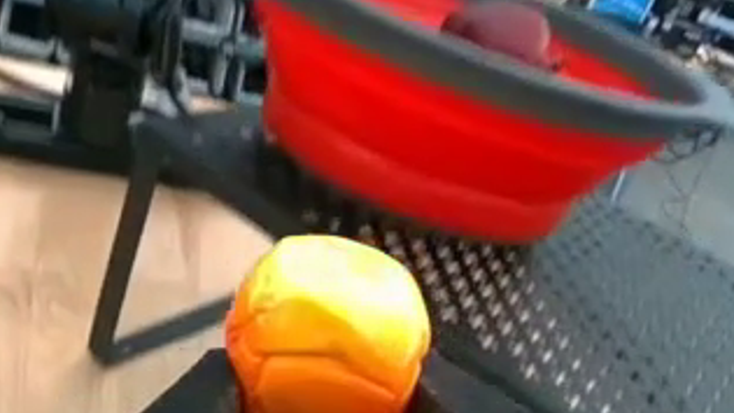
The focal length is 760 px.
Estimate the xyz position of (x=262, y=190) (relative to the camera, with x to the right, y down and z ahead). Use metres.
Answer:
(-0.042, -0.006, 0.294)

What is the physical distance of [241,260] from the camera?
50.3 centimetres

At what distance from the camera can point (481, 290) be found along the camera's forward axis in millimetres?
291

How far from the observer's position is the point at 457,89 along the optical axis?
25.0cm

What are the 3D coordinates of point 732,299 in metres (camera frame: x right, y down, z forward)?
(0.162, 0.043, 0.369)

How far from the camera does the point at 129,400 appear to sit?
354mm

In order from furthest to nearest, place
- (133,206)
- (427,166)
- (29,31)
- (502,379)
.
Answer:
1. (29,31)
2. (133,206)
3. (427,166)
4. (502,379)

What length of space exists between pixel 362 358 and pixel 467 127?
0.18 meters

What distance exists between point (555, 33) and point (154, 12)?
0.809ft

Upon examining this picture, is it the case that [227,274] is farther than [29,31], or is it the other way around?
[29,31]

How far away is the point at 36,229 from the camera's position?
1.455 ft

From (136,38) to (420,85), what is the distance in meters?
0.30

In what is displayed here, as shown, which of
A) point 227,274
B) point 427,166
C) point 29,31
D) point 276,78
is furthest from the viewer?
point 29,31

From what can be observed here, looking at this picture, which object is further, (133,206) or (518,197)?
(133,206)

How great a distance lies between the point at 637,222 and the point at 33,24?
2.01 m

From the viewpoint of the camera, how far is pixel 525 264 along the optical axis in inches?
12.71

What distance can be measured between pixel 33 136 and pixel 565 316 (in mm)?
386

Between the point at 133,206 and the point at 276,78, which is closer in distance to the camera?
the point at 276,78

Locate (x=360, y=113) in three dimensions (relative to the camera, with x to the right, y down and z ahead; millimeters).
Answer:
(-4, -33, 274)

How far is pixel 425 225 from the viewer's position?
29.5 cm

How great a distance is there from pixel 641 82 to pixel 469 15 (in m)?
0.09

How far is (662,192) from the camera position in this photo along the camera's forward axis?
3915mm

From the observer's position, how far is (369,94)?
26.6cm
